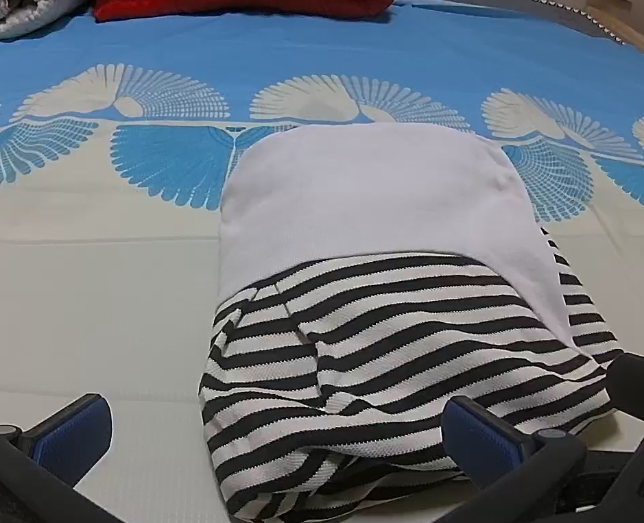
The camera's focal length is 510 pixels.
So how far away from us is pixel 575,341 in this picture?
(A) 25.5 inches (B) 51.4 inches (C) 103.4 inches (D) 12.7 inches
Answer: D
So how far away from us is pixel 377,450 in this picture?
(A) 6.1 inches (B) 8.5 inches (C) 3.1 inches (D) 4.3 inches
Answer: B
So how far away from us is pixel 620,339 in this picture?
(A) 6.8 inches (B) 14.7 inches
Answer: B
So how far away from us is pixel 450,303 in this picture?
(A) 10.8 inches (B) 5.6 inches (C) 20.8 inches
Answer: A
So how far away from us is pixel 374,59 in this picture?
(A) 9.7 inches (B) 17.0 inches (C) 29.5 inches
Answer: C
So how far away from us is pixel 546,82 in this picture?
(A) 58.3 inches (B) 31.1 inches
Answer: B
